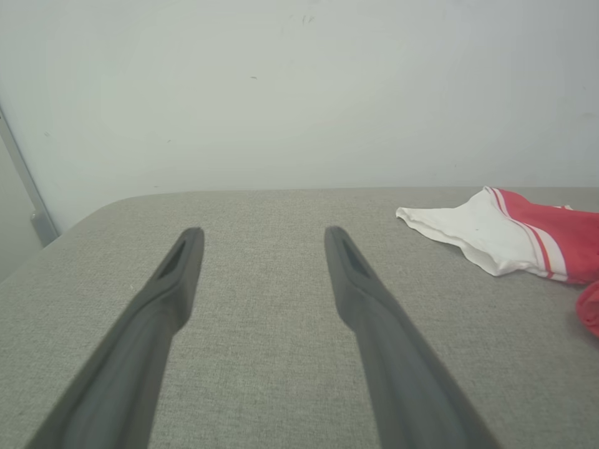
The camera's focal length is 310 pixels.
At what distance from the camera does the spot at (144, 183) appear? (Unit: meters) 0.718 m
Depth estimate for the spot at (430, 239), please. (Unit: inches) 13.5 in
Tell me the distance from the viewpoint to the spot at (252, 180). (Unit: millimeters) 696 mm
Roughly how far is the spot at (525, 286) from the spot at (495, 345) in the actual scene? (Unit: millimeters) 80 mm
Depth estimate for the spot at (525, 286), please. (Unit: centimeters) 27.9 cm
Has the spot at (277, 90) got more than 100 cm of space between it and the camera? no
